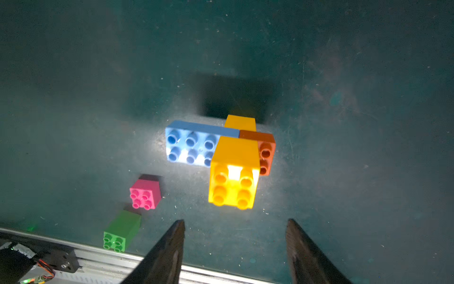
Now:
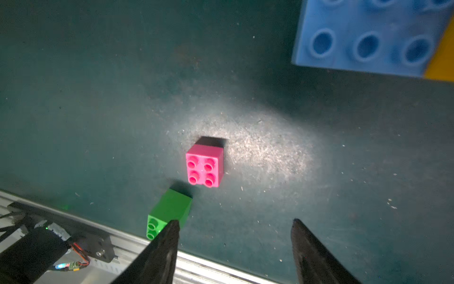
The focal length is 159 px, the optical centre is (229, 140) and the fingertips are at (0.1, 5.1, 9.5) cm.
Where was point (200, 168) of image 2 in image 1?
[140, 197]
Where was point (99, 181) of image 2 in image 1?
[62, 206]
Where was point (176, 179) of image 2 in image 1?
[127, 202]
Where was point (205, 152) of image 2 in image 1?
[144, 186]
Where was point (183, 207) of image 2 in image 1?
[134, 222]
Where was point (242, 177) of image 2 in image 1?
[174, 199]
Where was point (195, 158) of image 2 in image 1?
[136, 191]
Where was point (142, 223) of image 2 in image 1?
[101, 237]
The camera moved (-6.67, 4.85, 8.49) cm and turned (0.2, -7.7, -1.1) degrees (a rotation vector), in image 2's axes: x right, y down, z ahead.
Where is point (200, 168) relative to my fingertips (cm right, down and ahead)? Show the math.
Same point in image 1: (140, 197)
Lens distortion: small
Corrected for the turn = (140, 197) rotated by (-0.2, 7.7, 1.1) degrees = (165, 193)
Disparity in x = 165 - 200 = -35 px
Pixels from centre = 165 - 229 = -64 px
Depth = (focal length × move right - pixels from centre × move ahead) / disparity = (159 × (-6.67) - (-64) × 8.49) / (-35) = (-1060.53 - (-543.36)) / (-35) = -517.17 / (-35) = 14.8 cm
Right of the camera ≈ -2.7 cm
Down from the camera ≈ 2.4 cm
Offset = (right, down, depth) - fingertips = (-2.7, 2.4, 14.8) - (0.1, 5.1, 9.5) = (-2.8, -2.7, 5.3) cm
If I closed now, would that point be between the fingertips? no
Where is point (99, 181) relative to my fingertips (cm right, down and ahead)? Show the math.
Same point in image 1: (62, 206)
Lens distortion: small, but non-square pixels can throw off triangulation
Depth ≈ 22.5 cm
Right of the camera ≈ -18.4 cm
Down from the camera ≈ 5.5 cm
Offset = (right, down, depth) - fingertips = (-18.4, 5.5, 22.5) - (0.1, 5.1, 9.5) = (-18.5, 0.4, 13.0) cm
If I closed now, would that point be between the fingertips? no
